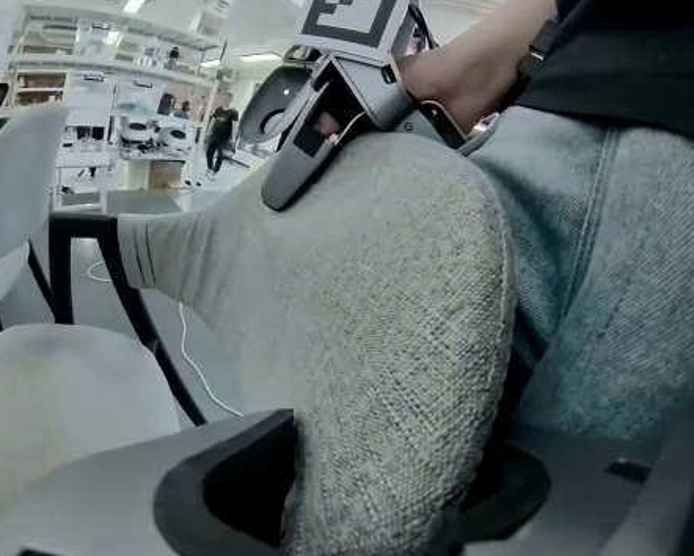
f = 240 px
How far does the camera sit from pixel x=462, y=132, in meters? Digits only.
0.148

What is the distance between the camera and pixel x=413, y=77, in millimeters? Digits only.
133

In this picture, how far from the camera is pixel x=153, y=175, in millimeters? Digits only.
2077

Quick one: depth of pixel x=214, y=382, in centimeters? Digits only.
72.1

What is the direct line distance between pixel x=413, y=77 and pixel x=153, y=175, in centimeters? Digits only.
309.3

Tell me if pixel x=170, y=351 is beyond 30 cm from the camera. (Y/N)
Y

